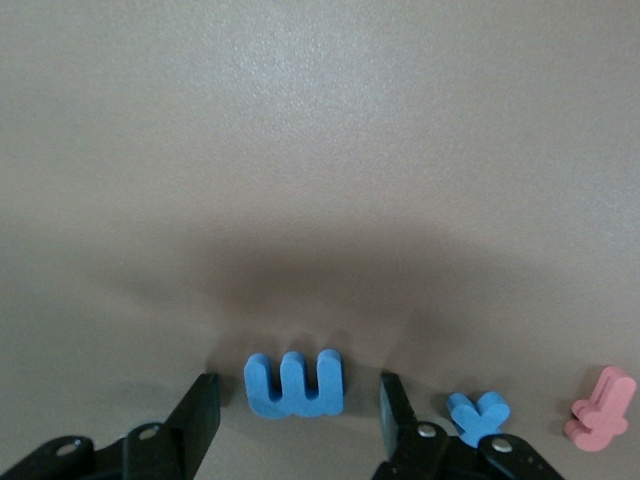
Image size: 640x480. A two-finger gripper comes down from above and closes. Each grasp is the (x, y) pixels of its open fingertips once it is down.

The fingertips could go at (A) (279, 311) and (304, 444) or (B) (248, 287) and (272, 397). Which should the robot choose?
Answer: A

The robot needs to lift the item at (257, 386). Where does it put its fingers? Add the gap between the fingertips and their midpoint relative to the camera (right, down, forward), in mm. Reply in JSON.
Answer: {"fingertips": [[292, 327], [300, 434]], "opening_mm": 46, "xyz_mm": [-10, 54, 151]}

